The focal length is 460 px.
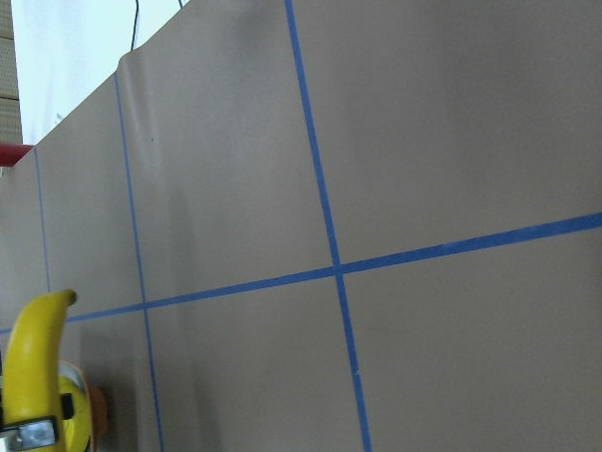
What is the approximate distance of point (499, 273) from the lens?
377 millimetres

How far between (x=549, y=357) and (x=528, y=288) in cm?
5.4

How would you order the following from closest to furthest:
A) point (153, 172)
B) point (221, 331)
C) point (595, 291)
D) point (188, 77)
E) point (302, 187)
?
point (595, 291), point (302, 187), point (221, 331), point (188, 77), point (153, 172)

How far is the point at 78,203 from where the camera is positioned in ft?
2.82

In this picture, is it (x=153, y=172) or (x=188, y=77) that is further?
(x=153, y=172)

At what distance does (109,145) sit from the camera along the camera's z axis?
2.580 feet

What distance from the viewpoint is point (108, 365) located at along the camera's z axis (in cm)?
80.7

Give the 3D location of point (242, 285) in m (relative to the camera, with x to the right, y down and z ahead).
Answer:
(-0.072, 0.074, 0.571)

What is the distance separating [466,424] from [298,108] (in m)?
0.36

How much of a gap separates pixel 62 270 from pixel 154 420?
0.38m

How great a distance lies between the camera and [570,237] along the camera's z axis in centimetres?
34.2

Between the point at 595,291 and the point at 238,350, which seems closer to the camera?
the point at 595,291

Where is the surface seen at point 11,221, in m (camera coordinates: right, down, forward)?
(-0.686, -0.012, 1.087)

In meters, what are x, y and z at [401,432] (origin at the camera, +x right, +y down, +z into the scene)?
(0.094, 0.195, 0.436)

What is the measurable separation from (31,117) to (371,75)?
42.93 inches

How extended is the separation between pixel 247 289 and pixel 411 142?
26.8 cm

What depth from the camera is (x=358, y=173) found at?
0.47 metres

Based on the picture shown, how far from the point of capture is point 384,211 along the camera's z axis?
0.45 metres

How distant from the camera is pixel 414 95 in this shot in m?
0.43

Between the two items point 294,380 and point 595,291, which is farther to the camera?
point 294,380

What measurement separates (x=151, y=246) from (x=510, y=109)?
529 mm

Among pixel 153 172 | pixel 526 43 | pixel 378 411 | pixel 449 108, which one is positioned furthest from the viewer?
pixel 153 172

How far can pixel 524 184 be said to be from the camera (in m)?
0.36
